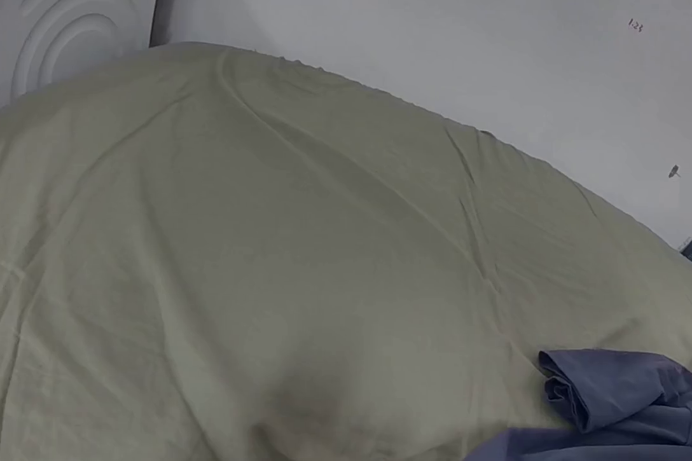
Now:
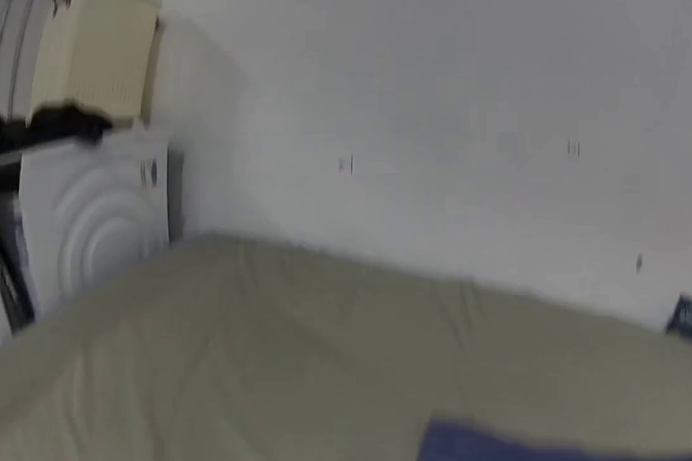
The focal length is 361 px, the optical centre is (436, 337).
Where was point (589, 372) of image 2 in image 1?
[612, 256]
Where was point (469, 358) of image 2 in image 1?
[478, 194]
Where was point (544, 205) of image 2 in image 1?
[589, 75]
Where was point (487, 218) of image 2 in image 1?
[521, 71]
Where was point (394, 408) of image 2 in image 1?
[373, 216]
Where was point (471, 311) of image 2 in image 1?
[485, 156]
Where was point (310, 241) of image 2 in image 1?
[308, 61]
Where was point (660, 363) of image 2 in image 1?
[679, 279]
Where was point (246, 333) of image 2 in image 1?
[199, 116]
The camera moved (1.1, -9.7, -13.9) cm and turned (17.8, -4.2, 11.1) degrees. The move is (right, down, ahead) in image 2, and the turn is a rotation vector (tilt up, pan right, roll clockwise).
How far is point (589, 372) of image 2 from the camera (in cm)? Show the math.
Same point in image 1: (612, 256)
Lens distortion: too large to triangulate
Estimated depth ≈ 71.1 cm
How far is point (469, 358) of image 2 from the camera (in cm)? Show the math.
Same point in image 1: (478, 194)
Lens distortion: too large to triangulate
Estimated depth ≈ 66.2 cm
